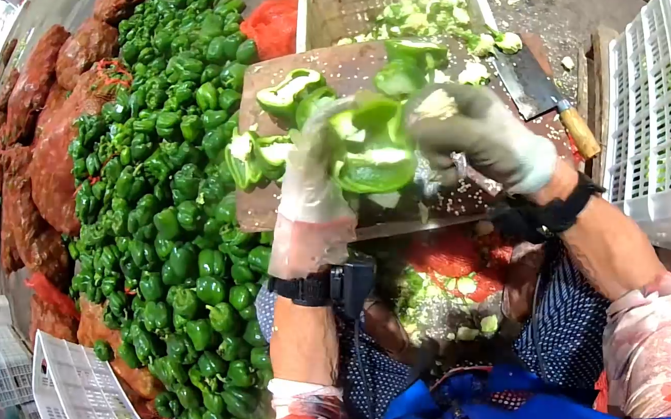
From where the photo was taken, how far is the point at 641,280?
6.98 inches

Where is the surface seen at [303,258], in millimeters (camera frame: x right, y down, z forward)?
(-31, 44, 287)

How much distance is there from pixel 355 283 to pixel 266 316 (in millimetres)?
128

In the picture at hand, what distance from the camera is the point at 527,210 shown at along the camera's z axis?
0.245 m

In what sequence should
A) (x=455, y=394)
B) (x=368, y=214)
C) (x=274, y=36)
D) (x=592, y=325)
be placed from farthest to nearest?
1. (x=274, y=36)
2. (x=368, y=214)
3. (x=455, y=394)
4. (x=592, y=325)

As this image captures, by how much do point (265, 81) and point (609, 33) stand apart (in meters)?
0.841

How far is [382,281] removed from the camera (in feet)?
2.238

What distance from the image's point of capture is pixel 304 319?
1.012ft

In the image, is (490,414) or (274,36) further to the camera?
(274,36)

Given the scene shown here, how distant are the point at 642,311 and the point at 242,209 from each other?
531mm

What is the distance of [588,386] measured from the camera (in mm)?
262

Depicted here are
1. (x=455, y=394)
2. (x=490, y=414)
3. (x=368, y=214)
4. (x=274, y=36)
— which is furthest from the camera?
(x=274, y=36)

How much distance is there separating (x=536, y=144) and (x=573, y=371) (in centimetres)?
30.2

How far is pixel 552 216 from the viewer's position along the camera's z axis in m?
0.224

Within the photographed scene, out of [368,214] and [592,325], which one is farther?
[368,214]

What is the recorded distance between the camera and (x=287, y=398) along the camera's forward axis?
0.975 feet

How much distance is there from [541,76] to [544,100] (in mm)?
45

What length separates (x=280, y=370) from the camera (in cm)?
31.6

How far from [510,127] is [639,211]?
39.8cm

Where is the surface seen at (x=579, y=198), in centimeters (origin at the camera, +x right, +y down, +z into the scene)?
(19.8, -0.7, 20.3)

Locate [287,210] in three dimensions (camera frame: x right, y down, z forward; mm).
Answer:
(-43, 1, 282)

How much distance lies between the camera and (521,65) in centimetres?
39.2
